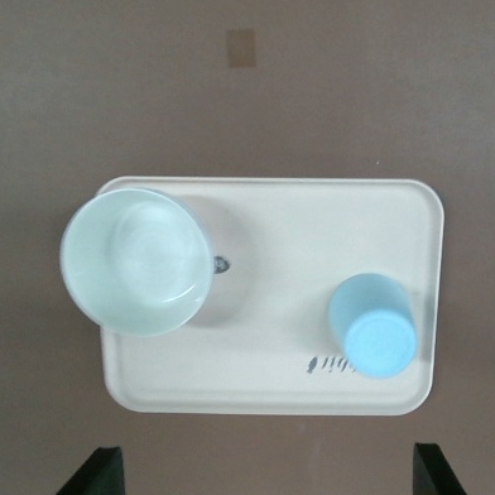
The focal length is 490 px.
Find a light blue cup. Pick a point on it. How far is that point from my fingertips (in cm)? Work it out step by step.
Where the fingertips would meet: at (271, 454), depth: about 16.4 cm
Light blue cup: at (371, 326), depth: about 36.0 cm
Ahead = object depth - fingertip depth = 36.0 - 16.4 = 19.6 cm
Right of the fingertips: about 6.2 cm
Down from the fingertips: about -2.0 cm
Total distance = sqrt(ahead^2 + right^2 + down^2) = sqrt(19.6^2 + 6.2^2 + (-2.0)^2) = 20.7 cm
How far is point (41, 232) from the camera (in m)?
0.435
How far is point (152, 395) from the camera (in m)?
0.466
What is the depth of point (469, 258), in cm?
43.9
